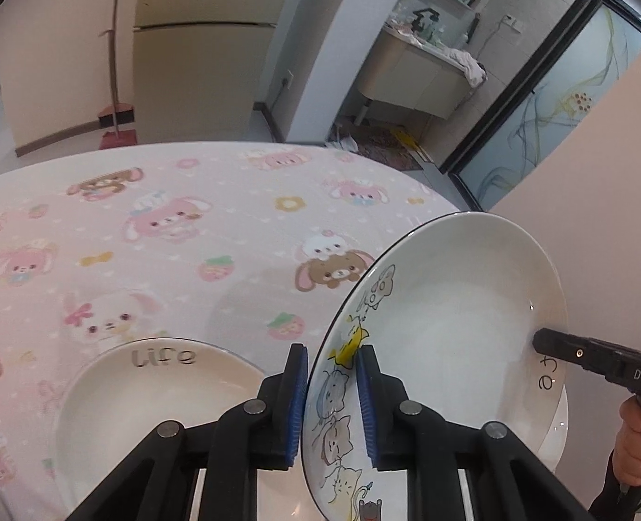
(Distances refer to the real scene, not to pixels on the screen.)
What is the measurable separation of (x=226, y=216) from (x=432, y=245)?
21.5cm

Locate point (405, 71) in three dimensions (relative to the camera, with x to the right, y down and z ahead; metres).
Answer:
(0.428, -0.991, 1.200)

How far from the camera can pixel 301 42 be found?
110.6 cm

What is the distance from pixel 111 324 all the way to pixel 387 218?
1.090ft

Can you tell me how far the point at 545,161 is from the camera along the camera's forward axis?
0.42m

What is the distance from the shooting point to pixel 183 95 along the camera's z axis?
88.7 centimetres

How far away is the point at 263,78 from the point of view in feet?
4.67

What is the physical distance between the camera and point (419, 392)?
0.14m

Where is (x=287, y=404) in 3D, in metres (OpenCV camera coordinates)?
(-0.011, 0.044, 0.080)

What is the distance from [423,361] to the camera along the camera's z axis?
13.9 cm

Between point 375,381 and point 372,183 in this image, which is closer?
point 375,381

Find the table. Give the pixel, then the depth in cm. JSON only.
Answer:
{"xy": [145, 229], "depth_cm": 24.1}

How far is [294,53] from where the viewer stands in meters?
1.19

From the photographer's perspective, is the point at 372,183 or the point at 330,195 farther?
the point at 372,183

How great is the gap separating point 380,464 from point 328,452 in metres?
0.05

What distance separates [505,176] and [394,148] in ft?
2.70

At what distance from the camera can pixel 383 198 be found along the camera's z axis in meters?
0.38

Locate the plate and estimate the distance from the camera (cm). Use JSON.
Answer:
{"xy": [452, 313], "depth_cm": 14.6}

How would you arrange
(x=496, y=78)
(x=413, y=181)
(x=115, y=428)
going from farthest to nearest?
(x=496, y=78)
(x=413, y=181)
(x=115, y=428)
